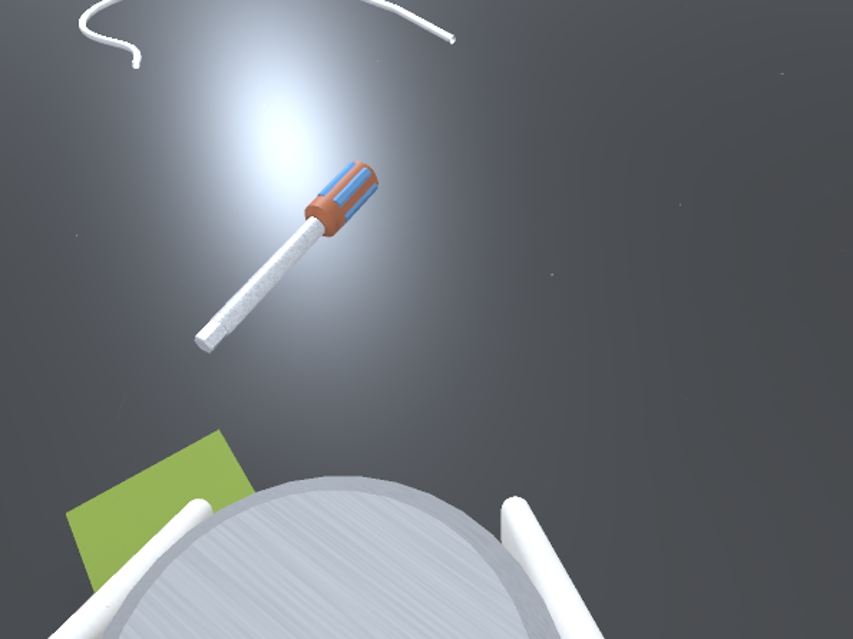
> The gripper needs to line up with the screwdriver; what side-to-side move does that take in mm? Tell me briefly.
I'd say 27 millimetres left.
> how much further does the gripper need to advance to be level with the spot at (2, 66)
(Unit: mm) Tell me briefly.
About 285 millimetres, forward only.
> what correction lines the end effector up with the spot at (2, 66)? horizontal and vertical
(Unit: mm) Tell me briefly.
239 millimetres left and 191 millimetres up should do it.
